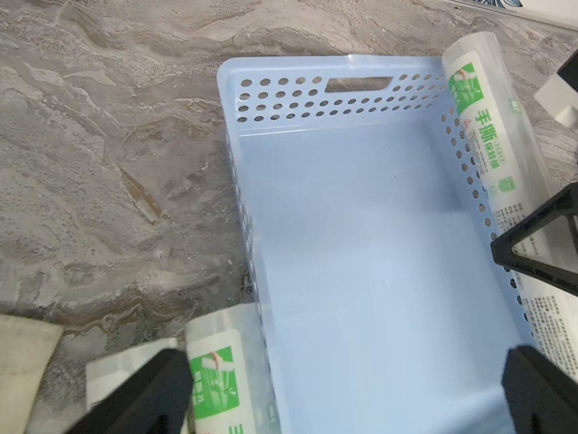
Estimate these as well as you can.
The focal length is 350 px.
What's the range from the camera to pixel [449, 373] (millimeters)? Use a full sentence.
Relative to the camera, pixel [449, 373] sits at a depth of 296 mm.
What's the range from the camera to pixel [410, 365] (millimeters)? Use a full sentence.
Relative to the camera, pixel [410, 365] sits at a depth of 292 mm.
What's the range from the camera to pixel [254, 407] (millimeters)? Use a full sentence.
Relative to the camera, pixel [254, 407] sits at a depth of 222 mm.
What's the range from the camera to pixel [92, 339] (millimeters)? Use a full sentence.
Relative to the camera, pixel [92, 339] sits at a depth of 262 mm.
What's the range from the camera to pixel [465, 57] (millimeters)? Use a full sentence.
Relative to the camera, pixel [465, 57] sits at a depth of 255 mm.
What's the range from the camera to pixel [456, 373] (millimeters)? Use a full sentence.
Relative to the camera, pixel [456, 373] sits at a depth of 296 mm.
